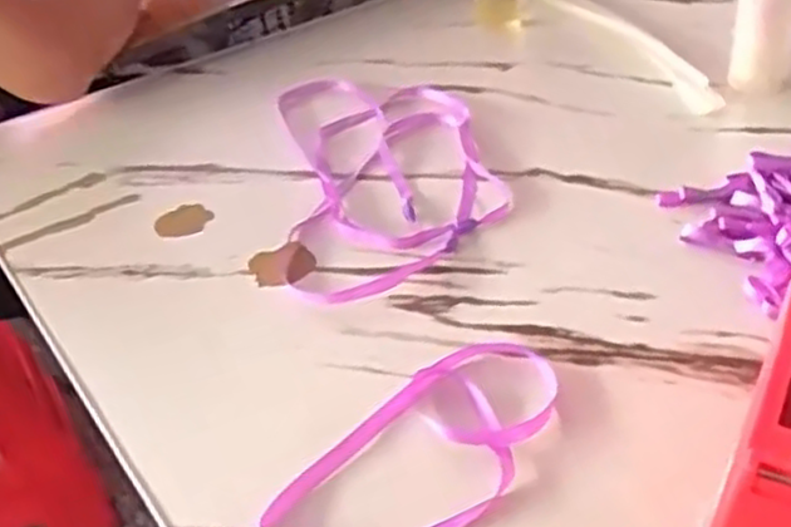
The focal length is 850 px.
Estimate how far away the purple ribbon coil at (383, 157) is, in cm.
66.4
